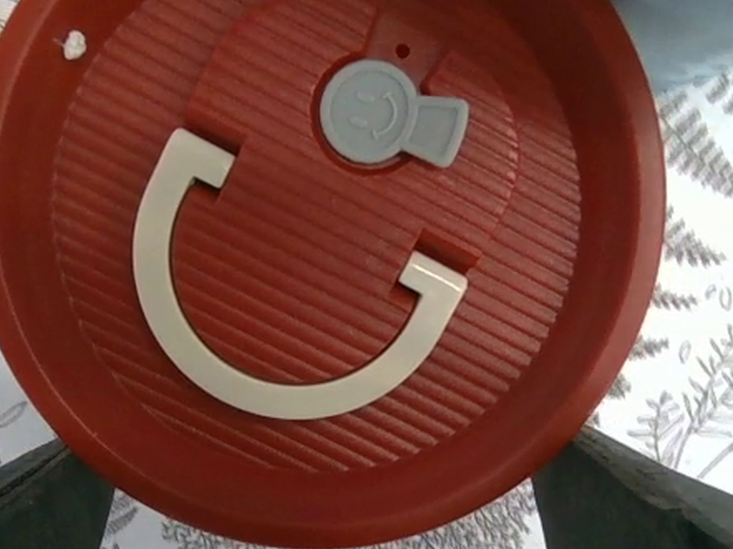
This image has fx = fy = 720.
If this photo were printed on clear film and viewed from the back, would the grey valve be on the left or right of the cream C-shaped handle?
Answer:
Left.
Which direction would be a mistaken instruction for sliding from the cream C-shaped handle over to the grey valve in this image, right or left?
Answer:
Left.
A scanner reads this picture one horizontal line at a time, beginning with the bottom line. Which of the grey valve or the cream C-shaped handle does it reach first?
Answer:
The cream C-shaped handle.
